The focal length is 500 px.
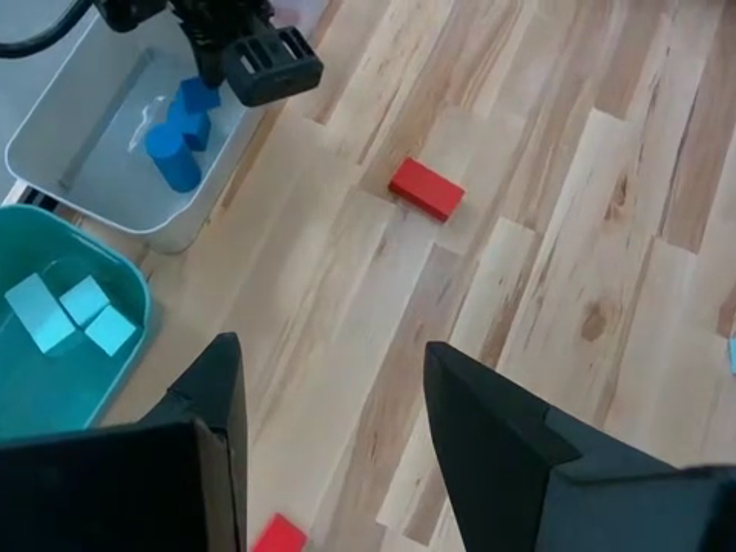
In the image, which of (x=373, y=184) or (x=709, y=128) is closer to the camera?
(x=373, y=184)

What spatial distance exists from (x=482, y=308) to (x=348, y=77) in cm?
24.8

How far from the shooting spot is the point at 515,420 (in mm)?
69

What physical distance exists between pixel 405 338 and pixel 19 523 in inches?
15.12

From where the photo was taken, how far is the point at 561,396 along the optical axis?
41.6 centimetres

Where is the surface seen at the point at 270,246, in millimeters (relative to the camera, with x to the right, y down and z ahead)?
(-85, -26, 424)

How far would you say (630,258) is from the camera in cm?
45.2

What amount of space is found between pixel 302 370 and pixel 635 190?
34.0 cm

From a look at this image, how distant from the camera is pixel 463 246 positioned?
44.1 cm

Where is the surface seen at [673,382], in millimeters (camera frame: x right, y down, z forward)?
(253, 89, 428)

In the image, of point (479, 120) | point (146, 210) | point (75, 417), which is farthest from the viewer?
point (479, 120)

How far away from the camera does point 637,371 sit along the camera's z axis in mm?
427

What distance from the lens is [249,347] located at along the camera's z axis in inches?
15.79

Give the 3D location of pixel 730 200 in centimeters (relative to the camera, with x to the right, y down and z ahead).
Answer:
(32.9, -6.9, 47.5)

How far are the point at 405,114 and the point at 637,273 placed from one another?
24.9 centimetres

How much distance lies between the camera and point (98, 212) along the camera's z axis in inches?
16.27

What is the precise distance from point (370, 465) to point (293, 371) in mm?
95

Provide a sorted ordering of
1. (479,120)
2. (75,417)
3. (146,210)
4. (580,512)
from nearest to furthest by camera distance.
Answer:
(580,512), (75,417), (146,210), (479,120)

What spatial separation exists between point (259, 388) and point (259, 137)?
0.736 ft

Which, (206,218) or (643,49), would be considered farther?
(643,49)

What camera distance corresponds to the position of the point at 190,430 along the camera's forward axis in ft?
0.127

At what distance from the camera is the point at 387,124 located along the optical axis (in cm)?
46.3
